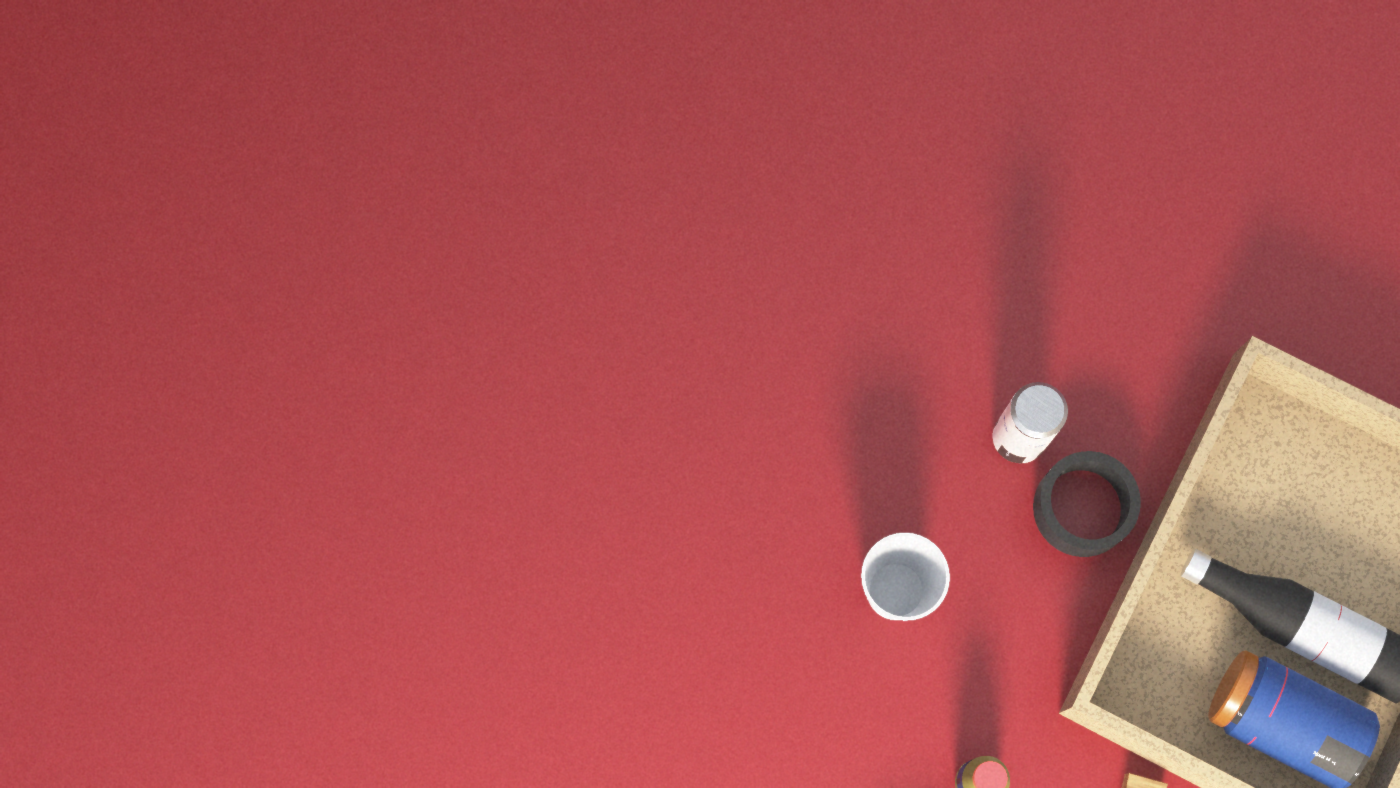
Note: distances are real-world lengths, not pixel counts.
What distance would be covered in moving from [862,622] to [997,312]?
340 mm

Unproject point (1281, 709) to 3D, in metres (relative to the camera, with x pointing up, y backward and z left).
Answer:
(-0.290, -1.983, -0.535)

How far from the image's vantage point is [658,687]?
2.071m

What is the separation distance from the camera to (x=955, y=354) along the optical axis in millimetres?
2143

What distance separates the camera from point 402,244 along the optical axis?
2167mm

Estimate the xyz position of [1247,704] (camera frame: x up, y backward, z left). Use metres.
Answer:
(-0.286, -1.988, -0.505)

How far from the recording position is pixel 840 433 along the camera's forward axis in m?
2.125

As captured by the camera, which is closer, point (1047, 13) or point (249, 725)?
point (249, 725)

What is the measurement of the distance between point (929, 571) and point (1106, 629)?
174mm

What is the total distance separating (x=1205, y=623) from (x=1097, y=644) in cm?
12.0

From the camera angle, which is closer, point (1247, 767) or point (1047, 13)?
point (1247, 767)

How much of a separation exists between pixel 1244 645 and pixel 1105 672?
0.137 m

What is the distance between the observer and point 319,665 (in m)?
2.076

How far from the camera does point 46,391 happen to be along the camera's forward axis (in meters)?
2.134

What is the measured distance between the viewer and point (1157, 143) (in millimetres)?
2191

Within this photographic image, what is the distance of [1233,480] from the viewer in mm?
2112

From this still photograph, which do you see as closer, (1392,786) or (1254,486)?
(1392,786)
